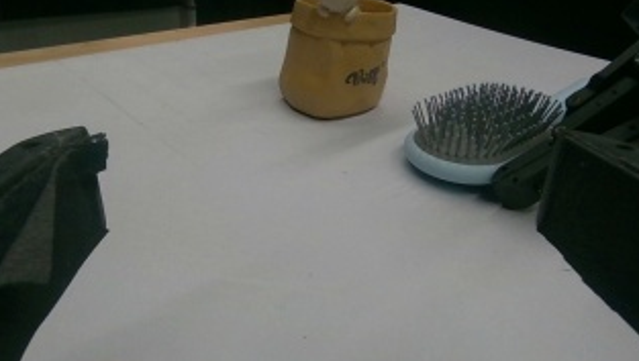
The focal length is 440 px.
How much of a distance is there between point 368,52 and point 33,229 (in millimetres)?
283

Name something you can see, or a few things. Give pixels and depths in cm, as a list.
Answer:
- pouch (337, 54): 31.0 cm
- brush (478, 127): 27.8 cm

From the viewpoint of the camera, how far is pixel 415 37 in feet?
1.838

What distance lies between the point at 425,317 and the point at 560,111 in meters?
0.166

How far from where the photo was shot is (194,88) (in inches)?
14.31

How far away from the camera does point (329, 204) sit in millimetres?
248

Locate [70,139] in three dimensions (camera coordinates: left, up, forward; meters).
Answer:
(0.044, 0.007, 0.075)

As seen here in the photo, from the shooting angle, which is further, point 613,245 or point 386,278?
point 386,278

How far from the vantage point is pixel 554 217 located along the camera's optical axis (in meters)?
0.084

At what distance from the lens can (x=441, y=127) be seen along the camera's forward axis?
28.4 centimetres

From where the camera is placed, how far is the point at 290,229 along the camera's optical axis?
22.6 cm

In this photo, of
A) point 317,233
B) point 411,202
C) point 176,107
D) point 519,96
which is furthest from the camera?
point 176,107

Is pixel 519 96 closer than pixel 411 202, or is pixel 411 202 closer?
pixel 411 202

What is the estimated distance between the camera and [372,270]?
20.9cm

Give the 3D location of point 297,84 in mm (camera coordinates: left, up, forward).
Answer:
(17, 71, 327)

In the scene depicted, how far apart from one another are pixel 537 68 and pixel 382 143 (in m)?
0.296

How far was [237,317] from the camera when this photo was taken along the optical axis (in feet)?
0.582

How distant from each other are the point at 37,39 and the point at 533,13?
1.590 m
